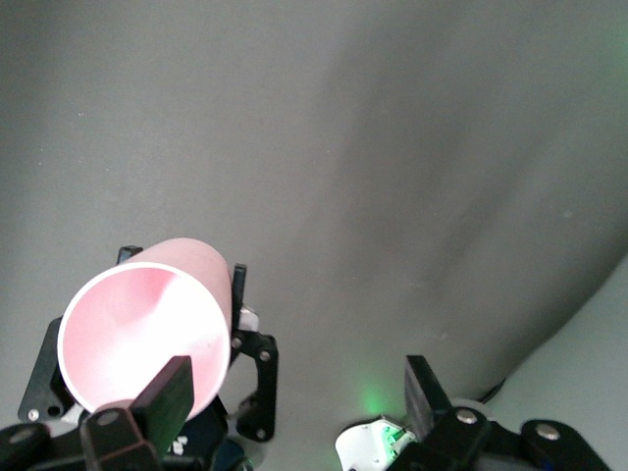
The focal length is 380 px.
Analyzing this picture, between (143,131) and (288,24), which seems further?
(143,131)

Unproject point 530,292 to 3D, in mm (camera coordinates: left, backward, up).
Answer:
(-422, -745, -111)

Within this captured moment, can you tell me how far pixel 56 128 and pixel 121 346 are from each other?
0.469m

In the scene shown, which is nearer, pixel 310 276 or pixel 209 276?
pixel 209 276

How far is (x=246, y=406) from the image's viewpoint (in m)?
0.266

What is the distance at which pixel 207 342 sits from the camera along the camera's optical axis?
0.214 m

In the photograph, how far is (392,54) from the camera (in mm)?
525

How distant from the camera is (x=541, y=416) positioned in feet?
2.530

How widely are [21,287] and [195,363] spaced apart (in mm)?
610

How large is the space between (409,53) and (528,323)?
0.594m

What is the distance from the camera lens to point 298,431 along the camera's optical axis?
88.2 cm

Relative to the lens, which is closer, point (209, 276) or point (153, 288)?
point (209, 276)

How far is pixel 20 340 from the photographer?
690 mm

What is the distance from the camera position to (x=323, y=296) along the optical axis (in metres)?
0.705

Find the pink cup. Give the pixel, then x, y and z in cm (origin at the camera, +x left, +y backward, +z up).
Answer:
(147,335), at (9.8, -21.9, -5.7)

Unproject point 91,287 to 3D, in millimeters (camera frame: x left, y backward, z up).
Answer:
(111, -186, -25)

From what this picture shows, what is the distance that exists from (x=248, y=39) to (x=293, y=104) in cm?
10.2

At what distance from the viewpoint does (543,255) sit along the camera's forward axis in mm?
705
